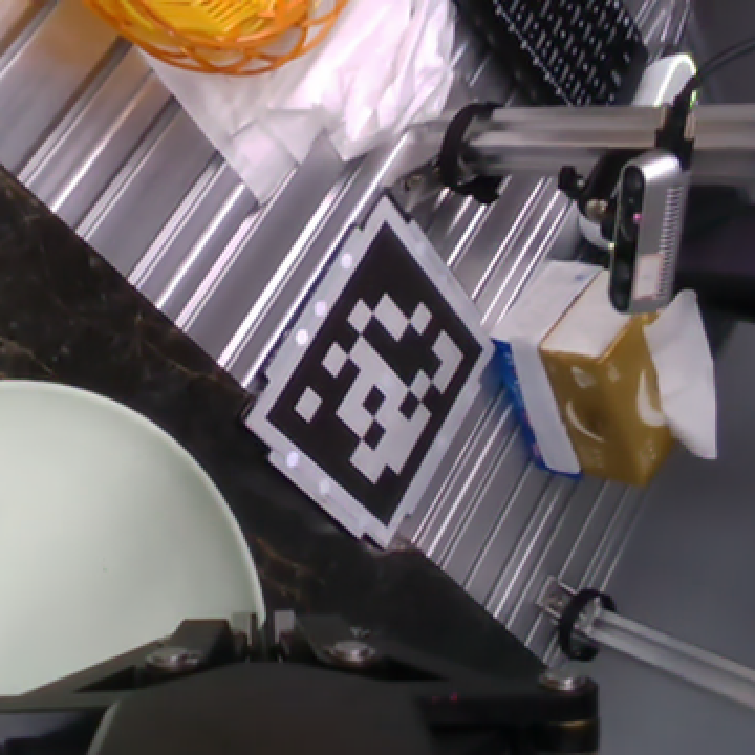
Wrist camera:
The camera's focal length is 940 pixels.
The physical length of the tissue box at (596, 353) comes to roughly 0.151 m.
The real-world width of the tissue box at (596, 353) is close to 0.070 m.
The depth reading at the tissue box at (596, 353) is 0.646 m.
